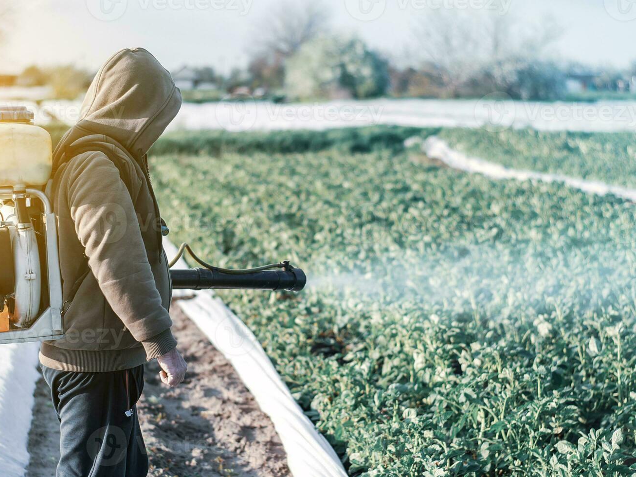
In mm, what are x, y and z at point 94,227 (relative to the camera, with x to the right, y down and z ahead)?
(-521, -26, 1523)

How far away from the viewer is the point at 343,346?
3.80 meters

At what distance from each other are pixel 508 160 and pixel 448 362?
10.4m

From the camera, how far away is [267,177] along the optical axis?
945 cm

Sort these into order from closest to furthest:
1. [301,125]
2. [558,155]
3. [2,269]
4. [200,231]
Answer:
1. [2,269]
2. [200,231]
3. [558,155]
4. [301,125]

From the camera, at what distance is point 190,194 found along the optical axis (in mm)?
8251

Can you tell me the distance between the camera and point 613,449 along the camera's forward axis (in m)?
2.08

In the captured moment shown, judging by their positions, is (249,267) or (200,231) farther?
(200,231)

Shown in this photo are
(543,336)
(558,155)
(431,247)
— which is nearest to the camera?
(543,336)

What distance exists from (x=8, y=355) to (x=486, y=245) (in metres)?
3.21

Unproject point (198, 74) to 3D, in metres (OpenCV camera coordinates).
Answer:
(-6.15, -8.47, 33.86)

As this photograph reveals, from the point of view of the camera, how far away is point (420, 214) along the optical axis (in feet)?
19.6

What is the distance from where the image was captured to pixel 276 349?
3687 millimetres

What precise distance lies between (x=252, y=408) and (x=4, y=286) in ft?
6.83

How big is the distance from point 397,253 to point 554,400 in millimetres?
2056

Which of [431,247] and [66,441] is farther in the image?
[431,247]

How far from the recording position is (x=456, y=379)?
277 cm

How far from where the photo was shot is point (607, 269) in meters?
4.33

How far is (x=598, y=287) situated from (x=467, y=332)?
1043mm

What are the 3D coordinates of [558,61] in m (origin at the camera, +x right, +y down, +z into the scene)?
(10.73, -7.89, 29.85)

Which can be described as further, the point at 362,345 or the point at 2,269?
the point at 362,345

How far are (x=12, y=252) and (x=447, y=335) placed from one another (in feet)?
6.88

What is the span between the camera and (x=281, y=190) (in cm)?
762
